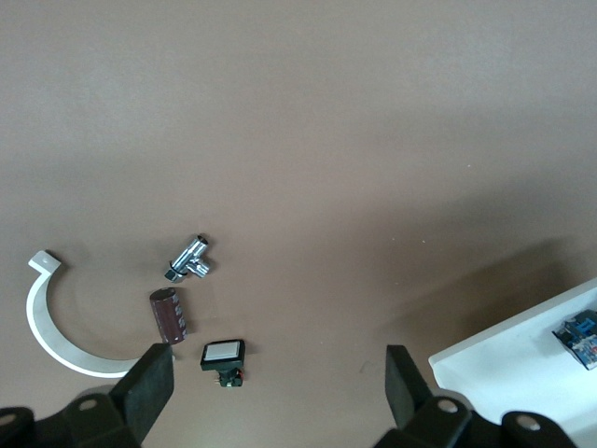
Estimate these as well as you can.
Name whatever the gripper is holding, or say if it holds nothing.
Nothing
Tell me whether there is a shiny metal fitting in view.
Yes, there is
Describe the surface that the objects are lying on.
The objects are on a plain, smooth, beige-grey surface.
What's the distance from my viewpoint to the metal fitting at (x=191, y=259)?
0.397 m.
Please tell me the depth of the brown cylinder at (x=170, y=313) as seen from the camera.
0.411 m.
